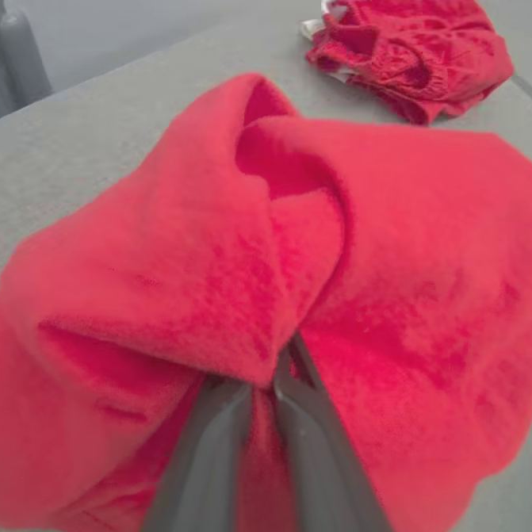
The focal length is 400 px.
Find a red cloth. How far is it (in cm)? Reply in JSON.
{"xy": [419, 48], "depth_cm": 31.3}
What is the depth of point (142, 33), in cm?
63.9
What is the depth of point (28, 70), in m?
0.528
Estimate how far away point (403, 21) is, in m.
0.344
